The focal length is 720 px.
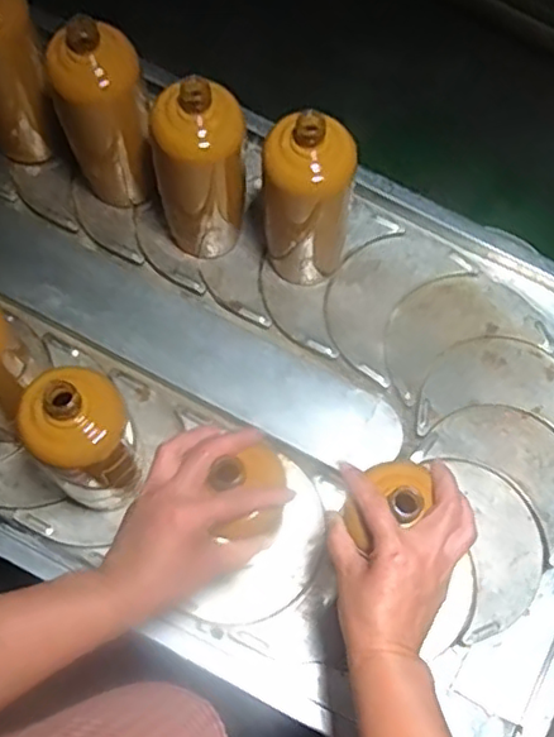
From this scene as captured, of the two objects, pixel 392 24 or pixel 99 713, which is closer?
pixel 99 713

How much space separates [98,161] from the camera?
77.6 cm

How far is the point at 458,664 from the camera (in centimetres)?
63.0

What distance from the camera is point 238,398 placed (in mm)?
712

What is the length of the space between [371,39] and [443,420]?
1.201m

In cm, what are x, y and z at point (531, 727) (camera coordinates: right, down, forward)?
(22.9, 32.2, 59.5)

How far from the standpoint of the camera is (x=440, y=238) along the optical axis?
2.666 feet

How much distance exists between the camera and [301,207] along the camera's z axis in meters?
0.720

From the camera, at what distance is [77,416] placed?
54.5 centimetres

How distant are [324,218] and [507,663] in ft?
1.503

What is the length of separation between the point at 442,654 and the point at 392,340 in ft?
1.053

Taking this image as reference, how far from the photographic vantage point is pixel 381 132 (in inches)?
69.46

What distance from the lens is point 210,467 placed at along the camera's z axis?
515 millimetres

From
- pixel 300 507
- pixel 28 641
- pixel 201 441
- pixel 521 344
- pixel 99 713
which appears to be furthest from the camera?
pixel 521 344

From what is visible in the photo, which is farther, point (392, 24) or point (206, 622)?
point (392, 24)

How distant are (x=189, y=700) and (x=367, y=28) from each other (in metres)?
1.445

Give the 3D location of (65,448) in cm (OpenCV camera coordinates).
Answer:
(-15.7, 6.2, 54.7)

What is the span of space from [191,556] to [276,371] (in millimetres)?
272

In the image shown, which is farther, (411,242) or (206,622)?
(411,242)

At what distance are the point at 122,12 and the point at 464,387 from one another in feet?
3.643

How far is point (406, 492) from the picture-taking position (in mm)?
507

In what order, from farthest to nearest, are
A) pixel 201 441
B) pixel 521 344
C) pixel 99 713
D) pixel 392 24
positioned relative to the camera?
pixel 392 24 > pixel 521 344 > pixel 99 713 > pixel 201 441

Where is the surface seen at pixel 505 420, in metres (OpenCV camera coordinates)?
(0.230, 0.055, 0.721)
